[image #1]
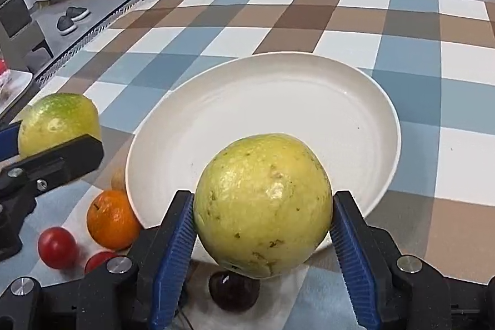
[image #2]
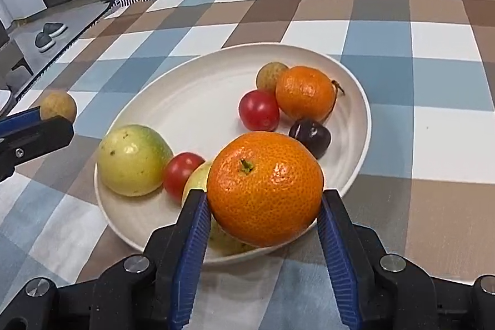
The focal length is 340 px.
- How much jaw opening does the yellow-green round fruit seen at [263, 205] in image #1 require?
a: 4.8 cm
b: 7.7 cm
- a
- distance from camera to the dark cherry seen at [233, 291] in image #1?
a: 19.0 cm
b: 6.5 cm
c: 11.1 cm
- a
